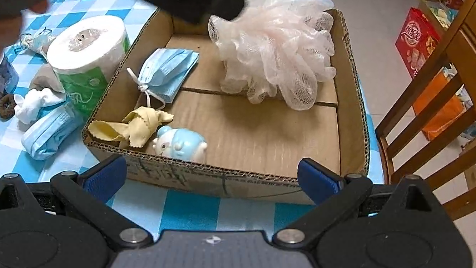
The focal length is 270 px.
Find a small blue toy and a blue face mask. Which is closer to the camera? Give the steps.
Small blue toy: pixel (179, 144), depth ≈ 23.2 cm
Blue face mask: pixel (42, 139), depth ≈ 26.4 cm
Comparison: 23.2 < 26.4
Answer: small blue toy
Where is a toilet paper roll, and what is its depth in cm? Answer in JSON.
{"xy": [86, 55], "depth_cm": 25.7}
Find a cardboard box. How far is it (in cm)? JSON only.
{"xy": [257, 144], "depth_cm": 27.8}
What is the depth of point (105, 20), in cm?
30.1
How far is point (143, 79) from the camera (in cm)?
29.8
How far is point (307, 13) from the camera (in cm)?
25.9
